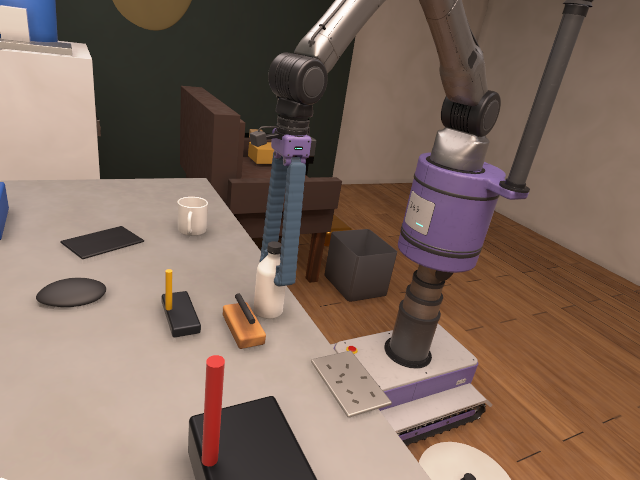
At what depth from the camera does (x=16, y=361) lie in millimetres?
822

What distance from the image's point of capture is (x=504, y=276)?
3.17 meters

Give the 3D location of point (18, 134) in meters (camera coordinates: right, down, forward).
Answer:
(-1.421, -0.497, 2.110)

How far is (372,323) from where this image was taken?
2.42 m

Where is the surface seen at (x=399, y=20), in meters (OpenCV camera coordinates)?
(0.713, -1.969, 4.018)

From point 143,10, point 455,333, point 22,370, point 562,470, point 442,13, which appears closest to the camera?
point 22,370

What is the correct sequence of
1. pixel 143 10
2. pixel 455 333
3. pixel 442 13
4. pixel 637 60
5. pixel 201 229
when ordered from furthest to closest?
pixel 637 60 > pixel 143 10 > pixel 455 333 > pixel 201 229 > pixel 442 13

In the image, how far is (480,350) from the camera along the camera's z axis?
2.34 meters

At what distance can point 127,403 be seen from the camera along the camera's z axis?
2.537 feet

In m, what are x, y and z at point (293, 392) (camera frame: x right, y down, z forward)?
(-0.050, 0.290, 0.852)

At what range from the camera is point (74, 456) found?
0.67 meters

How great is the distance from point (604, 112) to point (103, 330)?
387.4 cm

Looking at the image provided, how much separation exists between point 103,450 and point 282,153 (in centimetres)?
58.8

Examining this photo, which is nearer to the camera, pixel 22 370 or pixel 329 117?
pixel 22 370

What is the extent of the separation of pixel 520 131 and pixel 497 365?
269.3cm

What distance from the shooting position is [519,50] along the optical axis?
13.450ft

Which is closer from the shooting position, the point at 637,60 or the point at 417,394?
the point at 417,394

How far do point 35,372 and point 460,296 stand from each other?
2.46 metres

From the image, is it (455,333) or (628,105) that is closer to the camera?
(455,333)

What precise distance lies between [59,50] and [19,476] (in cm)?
204.5

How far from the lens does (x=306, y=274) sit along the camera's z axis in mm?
2728

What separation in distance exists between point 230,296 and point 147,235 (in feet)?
1.31

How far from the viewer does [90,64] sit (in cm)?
211.6
